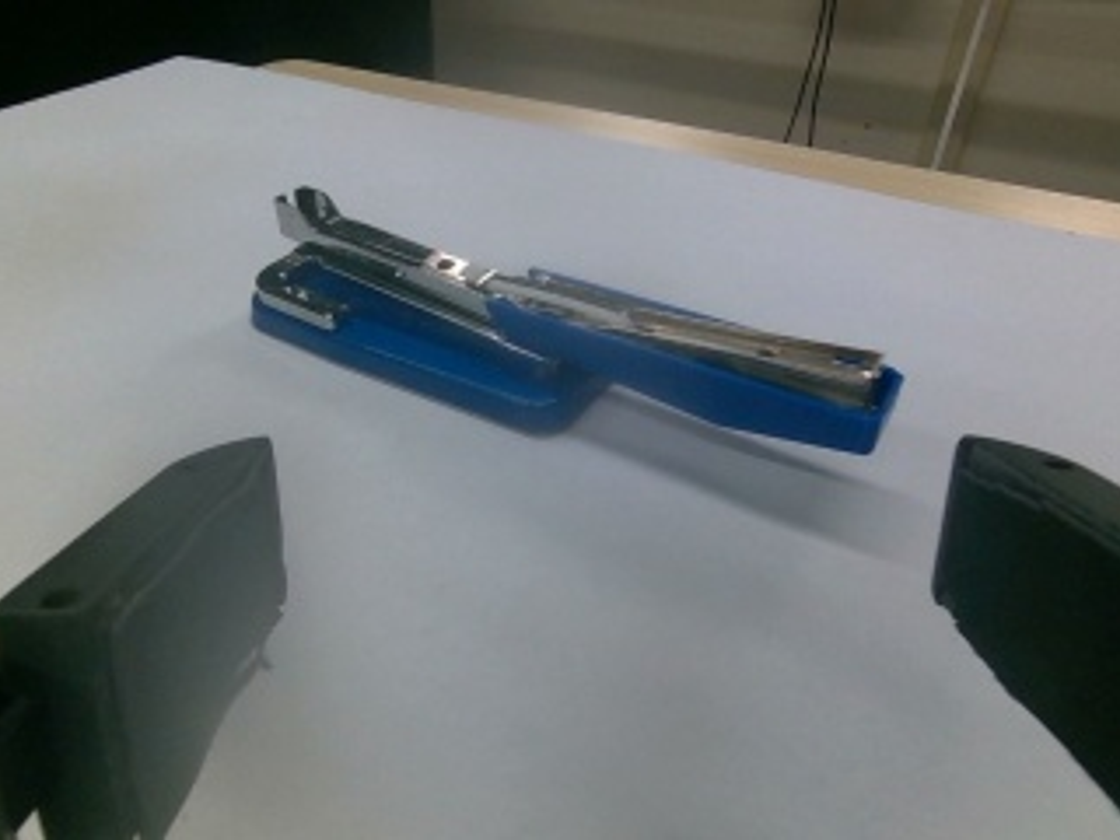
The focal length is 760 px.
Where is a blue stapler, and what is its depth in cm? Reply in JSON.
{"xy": [509, 344], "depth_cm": 22.9}
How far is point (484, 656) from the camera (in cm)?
16.8
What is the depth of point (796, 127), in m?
1.373
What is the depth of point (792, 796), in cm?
14.3
